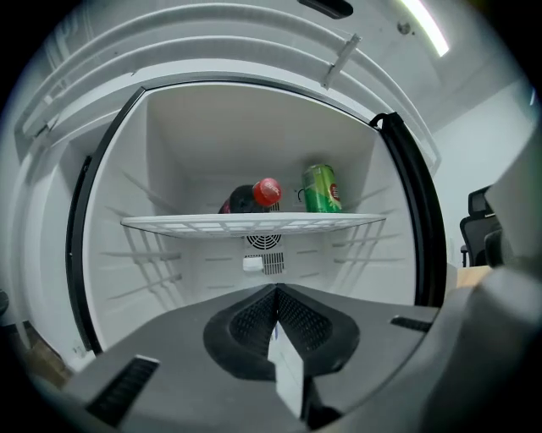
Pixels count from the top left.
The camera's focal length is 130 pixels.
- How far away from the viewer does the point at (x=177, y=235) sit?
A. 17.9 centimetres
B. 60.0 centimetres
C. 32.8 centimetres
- A. 17.9 centimetres
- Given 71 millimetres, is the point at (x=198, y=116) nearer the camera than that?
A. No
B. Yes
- A. No
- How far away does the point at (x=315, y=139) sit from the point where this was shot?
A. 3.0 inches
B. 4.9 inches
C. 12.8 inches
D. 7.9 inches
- D. 7.9 inches
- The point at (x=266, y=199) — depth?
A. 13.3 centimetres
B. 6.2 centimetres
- A. 13.3 centimetres
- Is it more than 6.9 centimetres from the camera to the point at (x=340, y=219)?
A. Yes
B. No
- A. Yes
